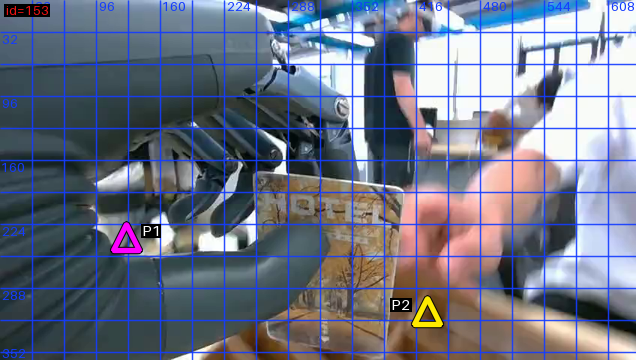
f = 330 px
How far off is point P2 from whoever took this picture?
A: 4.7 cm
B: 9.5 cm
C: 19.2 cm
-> C
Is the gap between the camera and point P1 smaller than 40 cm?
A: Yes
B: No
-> B
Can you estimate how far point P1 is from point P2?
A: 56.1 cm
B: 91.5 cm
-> A
